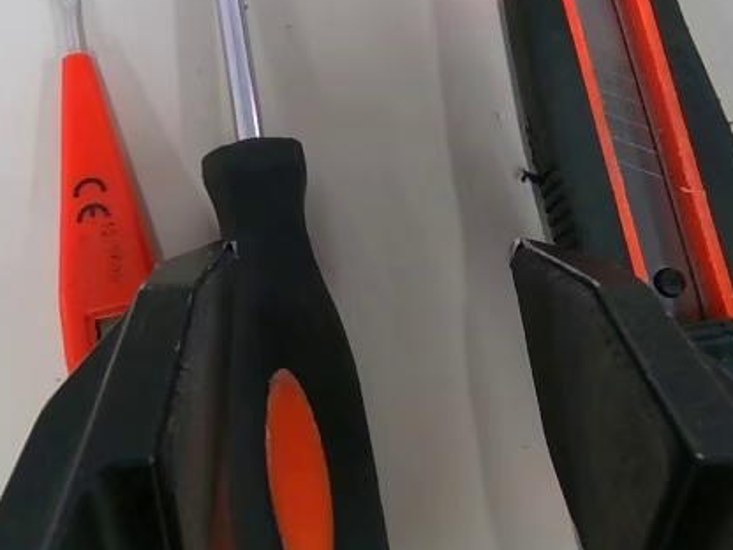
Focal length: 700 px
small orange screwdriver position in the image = x=90, y=219
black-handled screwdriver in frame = yes
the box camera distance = no box in view
